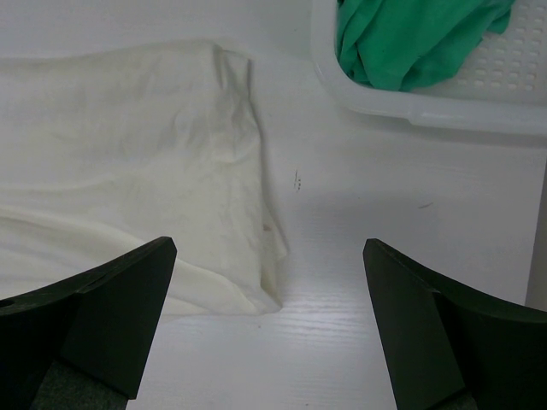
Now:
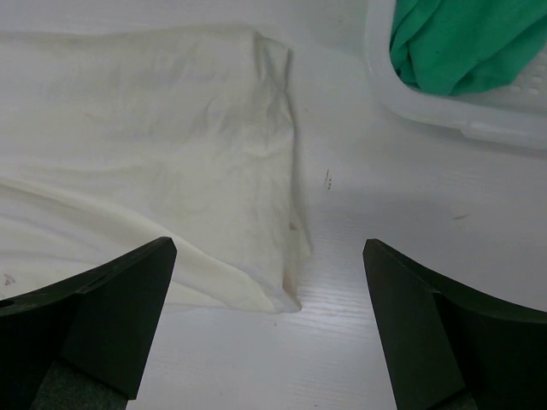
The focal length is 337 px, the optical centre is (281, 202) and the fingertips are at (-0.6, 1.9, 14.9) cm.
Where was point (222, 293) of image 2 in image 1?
[204, 299]
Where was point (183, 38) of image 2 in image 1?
[145, 56]
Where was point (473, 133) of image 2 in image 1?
[420, 121]
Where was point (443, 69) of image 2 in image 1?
[390, 66]
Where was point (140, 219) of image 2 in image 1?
[116, 234]
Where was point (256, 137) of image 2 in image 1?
[224, 145]
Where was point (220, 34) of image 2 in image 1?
[181, 49]
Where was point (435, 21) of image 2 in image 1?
[377, 23]
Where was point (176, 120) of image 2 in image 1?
[144, 134]
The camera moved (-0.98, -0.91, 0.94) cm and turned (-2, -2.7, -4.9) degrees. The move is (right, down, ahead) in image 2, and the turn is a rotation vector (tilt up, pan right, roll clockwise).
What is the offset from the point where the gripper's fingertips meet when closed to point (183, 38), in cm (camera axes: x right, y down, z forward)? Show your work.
Match in image 1: (145, 56)
Lens distortion: small
Corrected for the turn = (145, 56) rotated by (2, 2.7, 4.9) degrees = (174, 34)
Parallax in x = 174 - 183 = -9 px, too small to triangulate
Estimated depth ~ 26.5 cm
Right of the camera = (x - centre x) * depth / focal length = (183 - 281) * 26.5 / 337 = -7.7 cm
Down from the camera = (y - centre y) * depth / focal length = (38 - 202) * 26.5 / 337 = -12.9 cm
From the fingertips = (right, down, depth) - fingertips = (-7.7, -12.9, 26.5) - (-0.6, 1.9, 14.9) = (-7.1, -14.8, 11.6) cm
Would the fingertips close on that exact spot? no
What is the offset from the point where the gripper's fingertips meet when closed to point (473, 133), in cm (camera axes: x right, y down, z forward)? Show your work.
Match in image 1: (420, 121)
Lens distortion: small
Corrected for the turn = (420, 121) rotated by (2, 2.7, 4.9) degrees = (447, 120)
Parallax in x = 447 - 473 = -26 px
Pixels from centre = 447 - 281 = 166 px
Depth = (focal length * move right - pixels from centre * move ahead) / parallax = (337 * (-0.98) - 166 * 0.94) / (-26) = (-330.26 - 156.04) / (-26) = -486.3 / (-26) = 18.7 cm
Right of the camera ~ 10.8 cm
Down from the camera ~ -3.9 cm
From the fingertips = (right, down, depth) - fingertips = (10.8, -3.9, 18.7) - (-0.6, 1.9, 14.9) = (11.4, -5.8, 3.8) cm
Would the fingertips close on that exact spot? no
